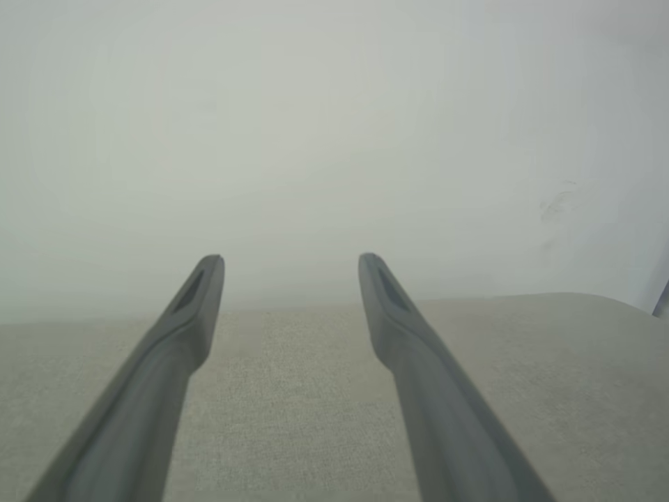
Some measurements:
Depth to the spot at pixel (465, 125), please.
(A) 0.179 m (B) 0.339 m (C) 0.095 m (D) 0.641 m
(D)

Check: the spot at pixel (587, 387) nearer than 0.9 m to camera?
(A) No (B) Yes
(B)

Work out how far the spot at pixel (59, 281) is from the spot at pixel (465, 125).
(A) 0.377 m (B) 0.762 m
(B)

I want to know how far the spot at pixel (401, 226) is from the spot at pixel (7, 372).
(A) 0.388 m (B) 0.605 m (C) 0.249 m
(B)

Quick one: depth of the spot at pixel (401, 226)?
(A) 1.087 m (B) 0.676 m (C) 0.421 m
(B)

